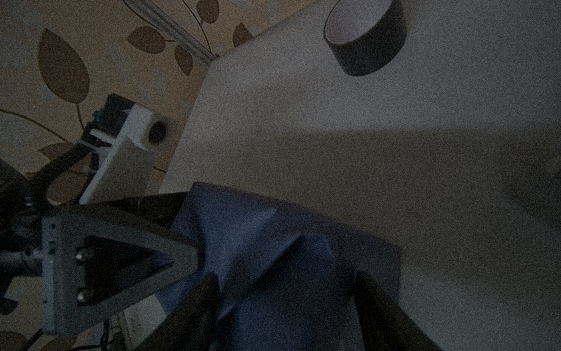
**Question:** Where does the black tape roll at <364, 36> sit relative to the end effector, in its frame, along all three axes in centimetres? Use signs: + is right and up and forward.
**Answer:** [8.2, 11.2, 17.6]

